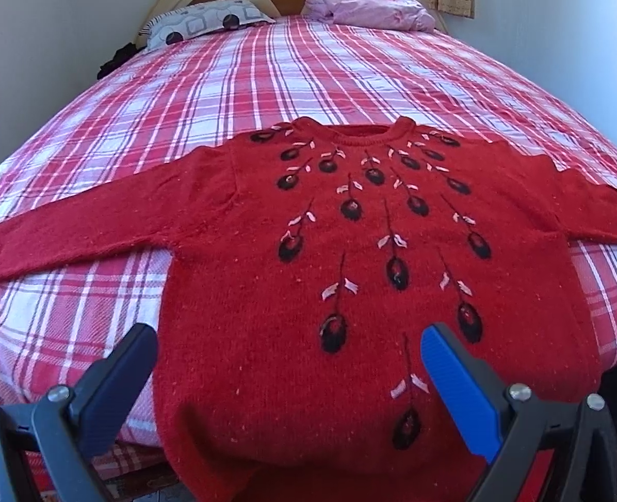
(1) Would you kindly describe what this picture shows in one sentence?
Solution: A red knitted sweater with dark oval motifs is spread out on a bed with a red, pink and white plaid cover, with two gripper jaws in the foreground and pillows at the far end.
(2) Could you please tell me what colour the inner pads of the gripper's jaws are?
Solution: Blue
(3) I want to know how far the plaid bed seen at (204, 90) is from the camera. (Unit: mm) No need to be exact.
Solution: 500 millimeters
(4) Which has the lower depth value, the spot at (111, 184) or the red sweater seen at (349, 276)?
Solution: The red sweater seen at (349, 276)
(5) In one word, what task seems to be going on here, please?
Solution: Folding
